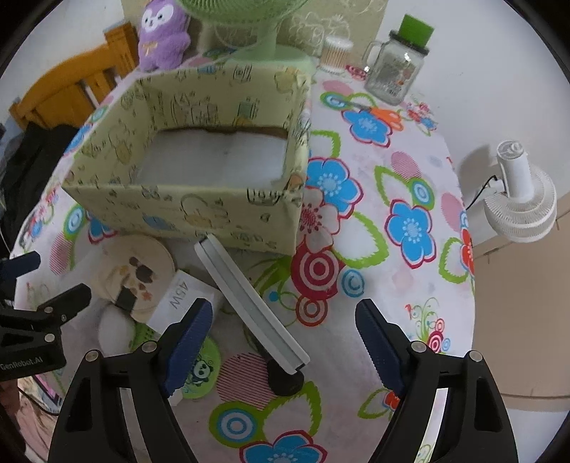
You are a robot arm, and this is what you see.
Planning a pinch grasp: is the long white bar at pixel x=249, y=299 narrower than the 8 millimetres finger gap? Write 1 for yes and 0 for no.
0
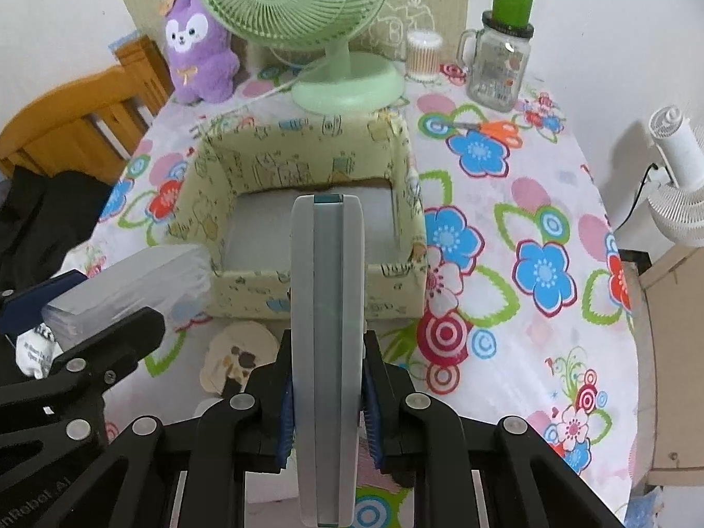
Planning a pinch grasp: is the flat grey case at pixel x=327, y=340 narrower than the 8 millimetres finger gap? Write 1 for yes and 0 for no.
0
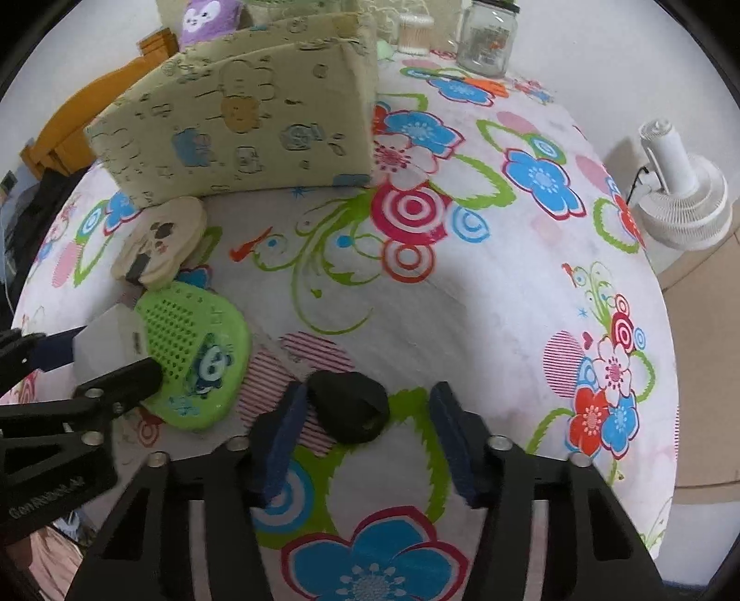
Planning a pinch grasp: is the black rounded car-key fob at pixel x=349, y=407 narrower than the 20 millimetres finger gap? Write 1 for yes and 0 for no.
0
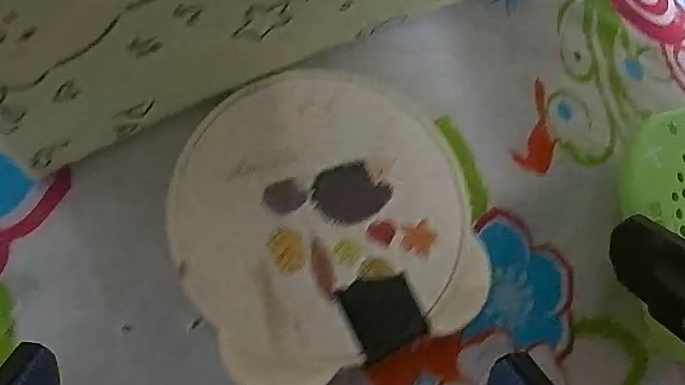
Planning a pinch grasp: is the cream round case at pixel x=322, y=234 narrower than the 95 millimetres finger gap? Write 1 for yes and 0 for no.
1
